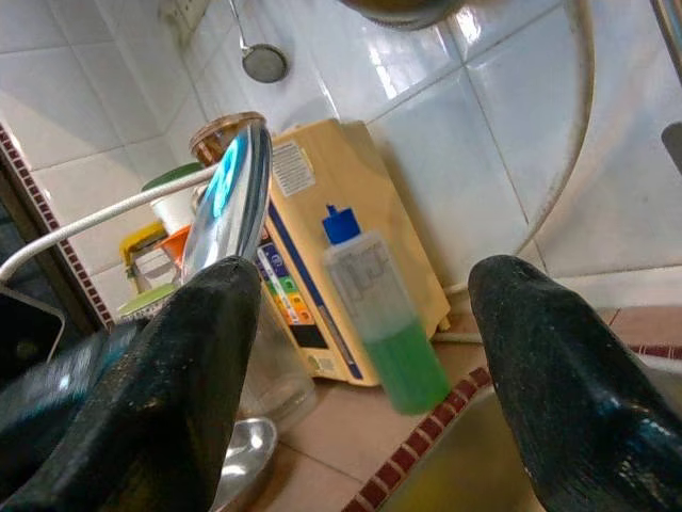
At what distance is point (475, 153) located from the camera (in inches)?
17.75

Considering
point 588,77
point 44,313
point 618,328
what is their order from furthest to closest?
point 618,328 → point 588,77 → point 44,313

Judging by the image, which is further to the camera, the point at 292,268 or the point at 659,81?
the point at 292,268

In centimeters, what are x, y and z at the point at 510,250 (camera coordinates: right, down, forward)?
(18.6, -0.1, 46.5)

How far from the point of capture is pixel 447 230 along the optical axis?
0.52 m

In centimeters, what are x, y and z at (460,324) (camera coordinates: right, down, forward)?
(14.8, 9.1, 52.5)

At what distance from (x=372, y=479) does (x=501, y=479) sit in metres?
0.13

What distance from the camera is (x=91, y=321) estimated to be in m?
0.87

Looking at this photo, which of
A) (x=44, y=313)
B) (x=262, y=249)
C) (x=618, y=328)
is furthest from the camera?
(x=262, y=249)

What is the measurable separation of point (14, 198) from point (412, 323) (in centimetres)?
85.6

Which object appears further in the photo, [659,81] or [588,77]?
[659,81]

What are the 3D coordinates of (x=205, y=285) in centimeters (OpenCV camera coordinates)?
(-2.5, 0.6, 7.9)

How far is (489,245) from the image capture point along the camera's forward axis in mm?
483

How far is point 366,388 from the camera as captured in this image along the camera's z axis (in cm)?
49.0

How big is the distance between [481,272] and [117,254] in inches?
36.76

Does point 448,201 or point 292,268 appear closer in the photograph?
point 292,268

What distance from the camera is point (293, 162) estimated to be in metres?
0.42

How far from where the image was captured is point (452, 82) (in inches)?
17.33

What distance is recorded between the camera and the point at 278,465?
1.396 feet

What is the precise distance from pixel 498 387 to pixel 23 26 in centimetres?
114.4

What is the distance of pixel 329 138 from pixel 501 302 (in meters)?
0.39

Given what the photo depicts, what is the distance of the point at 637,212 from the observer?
36.2cm

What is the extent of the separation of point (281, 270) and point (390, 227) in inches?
5.19
